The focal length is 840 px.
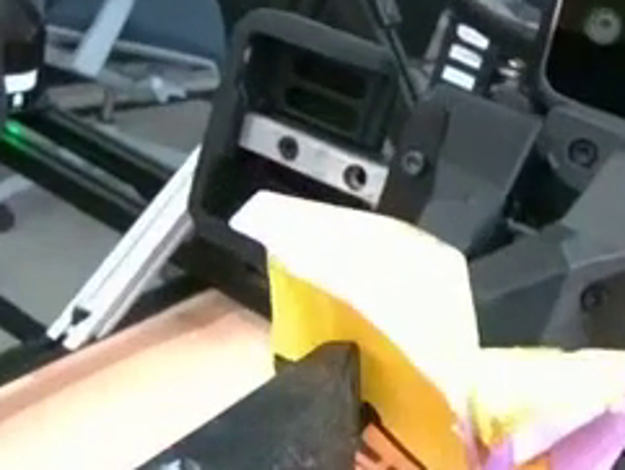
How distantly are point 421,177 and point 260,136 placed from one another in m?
0.057

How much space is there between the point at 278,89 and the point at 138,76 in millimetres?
2099

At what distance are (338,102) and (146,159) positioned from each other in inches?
18.07

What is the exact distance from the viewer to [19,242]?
6.854 ft

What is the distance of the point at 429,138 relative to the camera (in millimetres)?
182

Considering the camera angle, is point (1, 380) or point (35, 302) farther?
point (35, 302)

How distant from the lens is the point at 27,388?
44.0 centimetres

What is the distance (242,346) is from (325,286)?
411 mm

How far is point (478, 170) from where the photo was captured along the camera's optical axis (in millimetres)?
170

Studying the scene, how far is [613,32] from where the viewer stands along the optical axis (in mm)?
188

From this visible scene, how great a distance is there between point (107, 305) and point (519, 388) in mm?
406

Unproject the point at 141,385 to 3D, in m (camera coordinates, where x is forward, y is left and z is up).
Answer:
(0.460, 0.085, -0.078)

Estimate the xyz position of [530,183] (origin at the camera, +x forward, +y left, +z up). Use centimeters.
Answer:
(18.4, -4.9, 1.2)

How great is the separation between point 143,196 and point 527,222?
1.530 ft

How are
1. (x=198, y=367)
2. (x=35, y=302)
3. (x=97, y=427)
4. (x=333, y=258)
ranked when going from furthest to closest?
(x=35, y=302) → (x=198, y=367) → (x=97, y=427) → (x=333, y=258)

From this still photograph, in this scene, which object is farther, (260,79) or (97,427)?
(97,427)

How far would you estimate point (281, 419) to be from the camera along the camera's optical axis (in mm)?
83

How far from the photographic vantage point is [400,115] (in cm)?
21.6

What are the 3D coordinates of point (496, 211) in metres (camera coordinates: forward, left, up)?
(0.161, -0.036, 0.005)

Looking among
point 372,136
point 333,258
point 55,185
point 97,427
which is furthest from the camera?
point 55,185

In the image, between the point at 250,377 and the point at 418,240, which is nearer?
the point at 418,240

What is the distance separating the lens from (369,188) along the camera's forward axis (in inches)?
8.21

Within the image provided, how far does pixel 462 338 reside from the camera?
0.110 m
